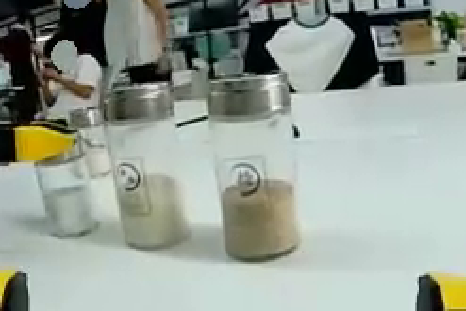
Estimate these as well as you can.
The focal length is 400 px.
Carrying the seasoning bottle near (249,108) to the small bottle near (65,185) means a horizontal move to the left in the frame.
the on-screen vertical direction for getting the small bottle near (65,185) to the seasoning bottle near (249,108) is up
